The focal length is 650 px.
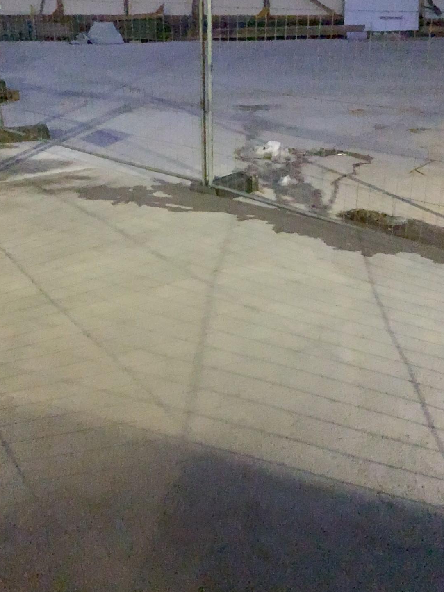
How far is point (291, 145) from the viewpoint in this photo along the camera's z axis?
4965 millimetres

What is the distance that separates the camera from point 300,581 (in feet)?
5.79

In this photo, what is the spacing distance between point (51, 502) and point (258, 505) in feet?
2.14

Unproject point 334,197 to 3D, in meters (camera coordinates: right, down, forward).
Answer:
(0.84, -0.73, 4.85)

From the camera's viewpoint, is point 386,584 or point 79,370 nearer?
point 386,584

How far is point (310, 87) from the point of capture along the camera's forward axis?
4682 mm

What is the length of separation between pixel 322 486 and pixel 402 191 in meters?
2.81

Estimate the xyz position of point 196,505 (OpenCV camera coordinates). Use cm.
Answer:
(-8, 66, 206)

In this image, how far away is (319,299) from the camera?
3.59 meters

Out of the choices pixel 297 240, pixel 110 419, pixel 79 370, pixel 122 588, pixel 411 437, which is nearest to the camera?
pixel 122 588

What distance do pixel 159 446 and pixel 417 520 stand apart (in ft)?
2.99

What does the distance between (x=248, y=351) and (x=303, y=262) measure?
1262mm

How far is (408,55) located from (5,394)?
314 centimetres

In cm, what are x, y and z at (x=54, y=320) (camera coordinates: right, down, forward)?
(-88, 13, 341)

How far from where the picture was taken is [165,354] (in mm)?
3034

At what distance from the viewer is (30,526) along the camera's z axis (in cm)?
197

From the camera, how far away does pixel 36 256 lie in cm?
436

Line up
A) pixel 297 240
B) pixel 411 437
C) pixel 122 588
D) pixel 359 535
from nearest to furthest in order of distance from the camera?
pixel 122 588
pixel 359 535
pixel 411 437
pixel 297 240

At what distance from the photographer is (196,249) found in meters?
4.38

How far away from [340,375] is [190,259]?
169 centimetres

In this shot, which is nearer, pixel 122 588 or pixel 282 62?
pixel 122 588

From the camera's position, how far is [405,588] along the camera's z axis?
5.71 feet

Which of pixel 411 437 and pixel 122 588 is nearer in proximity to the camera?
pixel 122 588
